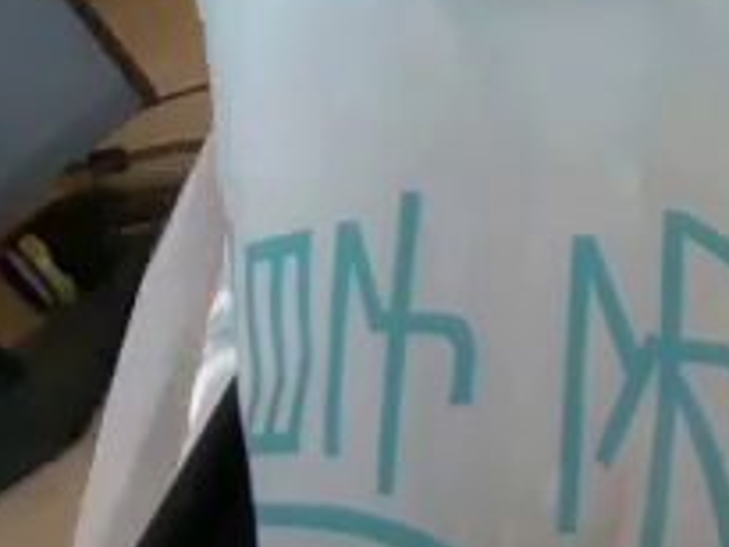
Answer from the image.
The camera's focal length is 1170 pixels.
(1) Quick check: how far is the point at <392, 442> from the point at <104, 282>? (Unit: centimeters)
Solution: 69.1 cm
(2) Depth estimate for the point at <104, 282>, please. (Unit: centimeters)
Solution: 75.0 cm
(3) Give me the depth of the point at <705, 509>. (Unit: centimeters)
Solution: 7.5 cm
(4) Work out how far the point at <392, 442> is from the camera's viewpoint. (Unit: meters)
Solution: 0.078 m
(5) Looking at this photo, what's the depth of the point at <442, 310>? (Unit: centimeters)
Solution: 7.7 cm
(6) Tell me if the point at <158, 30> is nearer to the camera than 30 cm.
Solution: no
